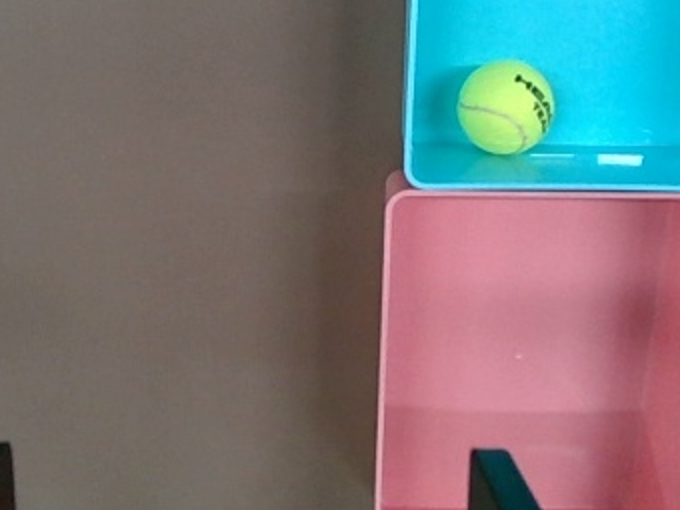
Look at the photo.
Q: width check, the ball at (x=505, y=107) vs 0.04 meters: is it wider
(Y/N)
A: Y
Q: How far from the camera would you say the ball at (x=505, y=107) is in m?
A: About 0.533 meters
